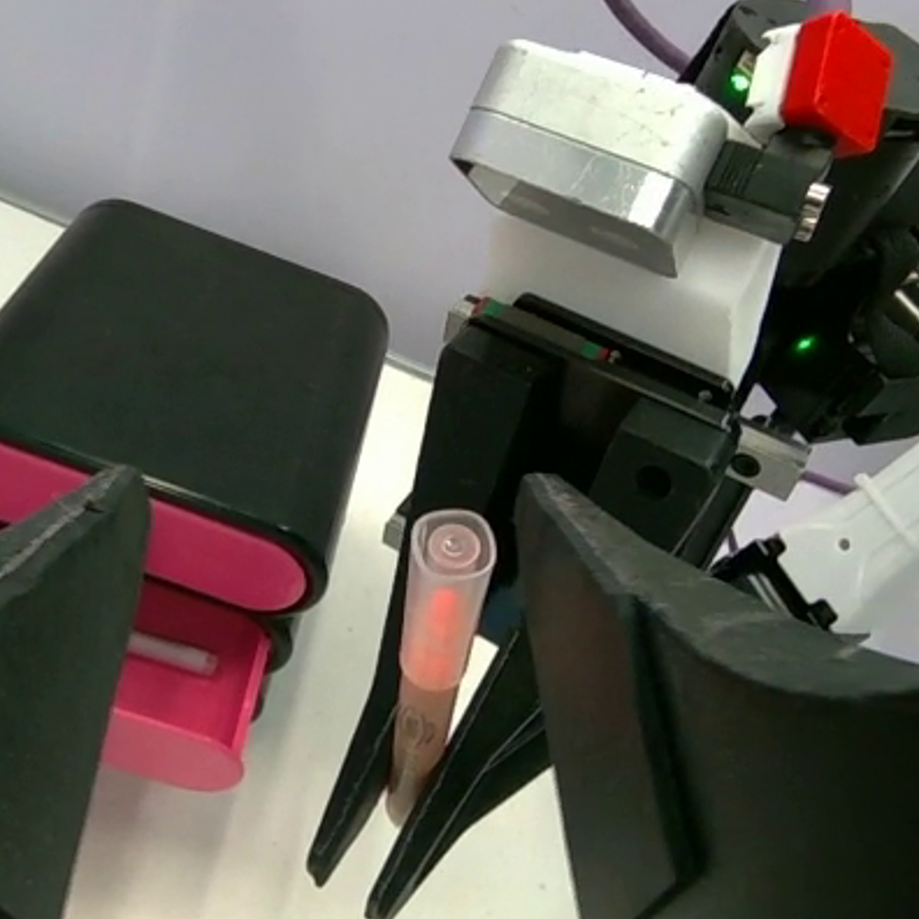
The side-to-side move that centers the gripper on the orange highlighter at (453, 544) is 0.8 inches right.
